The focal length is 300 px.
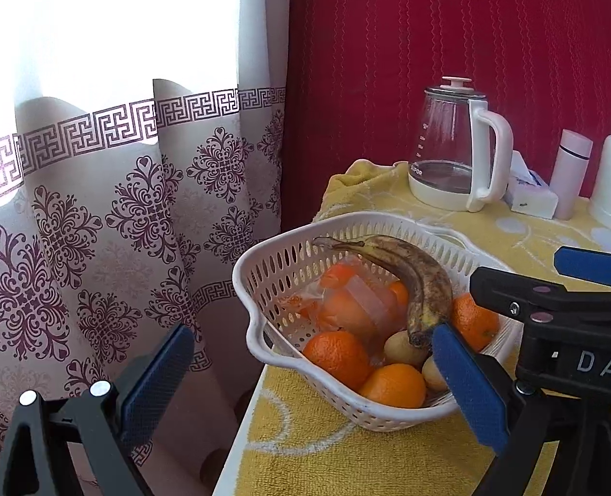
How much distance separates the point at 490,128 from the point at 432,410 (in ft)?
1.308

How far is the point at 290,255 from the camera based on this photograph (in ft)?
0.738

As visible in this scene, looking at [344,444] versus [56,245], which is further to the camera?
[56,245]

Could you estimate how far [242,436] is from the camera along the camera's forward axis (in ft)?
0.520

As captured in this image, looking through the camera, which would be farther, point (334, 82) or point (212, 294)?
point (334, 82)

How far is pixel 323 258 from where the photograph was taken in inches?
9.66

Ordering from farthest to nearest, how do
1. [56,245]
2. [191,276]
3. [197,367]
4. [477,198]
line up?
1. [191,276]
2. [197,367]
3. [477,198]
4. [56,245]

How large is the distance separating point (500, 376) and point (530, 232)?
0.397 meters

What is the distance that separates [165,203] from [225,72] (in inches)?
12.25

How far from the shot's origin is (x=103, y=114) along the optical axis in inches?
10.59

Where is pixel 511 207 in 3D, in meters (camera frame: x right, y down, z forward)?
(0.348, -0.068, 0.415)

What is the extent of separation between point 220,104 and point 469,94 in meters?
0.420

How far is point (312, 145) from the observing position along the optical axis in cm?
89.7

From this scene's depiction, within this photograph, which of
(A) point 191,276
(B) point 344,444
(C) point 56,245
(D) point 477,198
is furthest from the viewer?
(A) point 191,276

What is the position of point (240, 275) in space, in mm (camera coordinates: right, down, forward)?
(-39, 16, 176)

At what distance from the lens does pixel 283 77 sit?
0.819 metres

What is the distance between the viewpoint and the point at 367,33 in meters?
0.721

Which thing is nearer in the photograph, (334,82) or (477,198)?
(477,198)

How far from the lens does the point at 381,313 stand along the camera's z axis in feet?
0.614

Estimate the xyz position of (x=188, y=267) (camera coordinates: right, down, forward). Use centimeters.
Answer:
(-24.4, 4.2, 59.2)

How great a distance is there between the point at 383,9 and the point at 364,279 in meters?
0.917

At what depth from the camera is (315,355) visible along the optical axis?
0.152 metres

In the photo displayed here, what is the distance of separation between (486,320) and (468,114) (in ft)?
1.103
